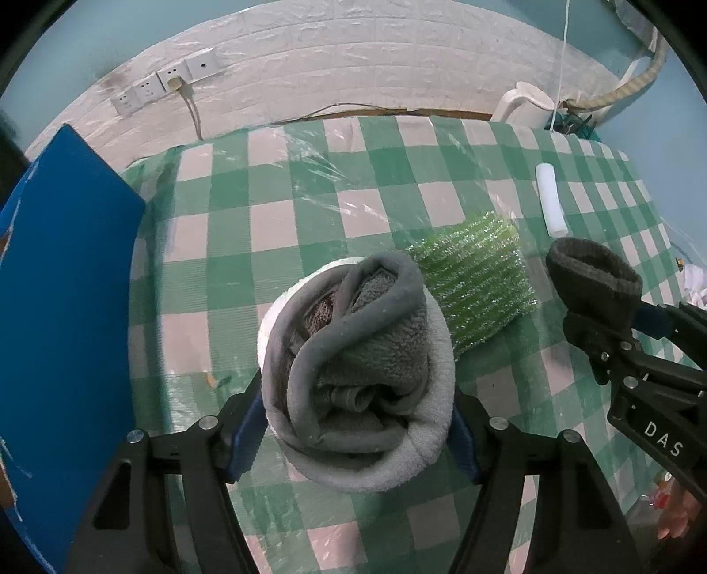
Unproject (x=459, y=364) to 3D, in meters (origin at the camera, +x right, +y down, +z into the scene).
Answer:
(0.065, 0.040, 0.151)

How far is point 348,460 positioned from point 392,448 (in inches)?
0.61

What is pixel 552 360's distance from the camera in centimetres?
15.3

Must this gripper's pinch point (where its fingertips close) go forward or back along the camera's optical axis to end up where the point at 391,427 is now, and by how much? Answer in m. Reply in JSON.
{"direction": "back", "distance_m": 0.047}

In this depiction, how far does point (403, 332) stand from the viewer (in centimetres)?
7.1

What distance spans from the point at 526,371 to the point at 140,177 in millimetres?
354

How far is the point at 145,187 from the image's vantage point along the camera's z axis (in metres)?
0.171

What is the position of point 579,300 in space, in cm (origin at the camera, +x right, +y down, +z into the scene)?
(11.4, 0.1, 10.1)

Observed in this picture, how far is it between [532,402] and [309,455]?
153 mm

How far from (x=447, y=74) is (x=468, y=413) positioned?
0.820 meters

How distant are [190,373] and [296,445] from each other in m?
0.088

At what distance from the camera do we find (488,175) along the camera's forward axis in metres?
0.183

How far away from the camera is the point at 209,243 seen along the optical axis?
15.3cm

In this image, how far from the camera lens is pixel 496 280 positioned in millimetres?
157

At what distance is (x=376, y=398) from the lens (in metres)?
0.083

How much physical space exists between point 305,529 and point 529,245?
0.812 feet

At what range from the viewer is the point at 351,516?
0.387 feet

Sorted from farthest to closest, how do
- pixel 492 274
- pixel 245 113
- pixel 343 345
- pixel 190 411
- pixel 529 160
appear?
pixel 245 113 → pixel 529 160 → pixel 492 274 → pixel 190 411 → pixel 343 345

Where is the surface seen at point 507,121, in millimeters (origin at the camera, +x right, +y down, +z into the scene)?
(402, -457, 507)

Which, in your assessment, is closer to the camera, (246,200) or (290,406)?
(290,406)

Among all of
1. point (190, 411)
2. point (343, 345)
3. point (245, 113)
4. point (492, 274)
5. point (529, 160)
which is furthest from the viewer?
point (245, 113)

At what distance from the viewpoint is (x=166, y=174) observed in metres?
0.165

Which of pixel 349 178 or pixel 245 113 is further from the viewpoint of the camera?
pixel 245 113

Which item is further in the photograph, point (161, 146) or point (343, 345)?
point (161, 146)

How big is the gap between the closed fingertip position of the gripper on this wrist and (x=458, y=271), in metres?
0.086

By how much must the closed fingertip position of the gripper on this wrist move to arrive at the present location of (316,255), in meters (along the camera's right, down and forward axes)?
(-0.021, -0.060, 0.032)

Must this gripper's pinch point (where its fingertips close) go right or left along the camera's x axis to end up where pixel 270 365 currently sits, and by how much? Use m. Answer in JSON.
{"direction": "left", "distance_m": 0.025}
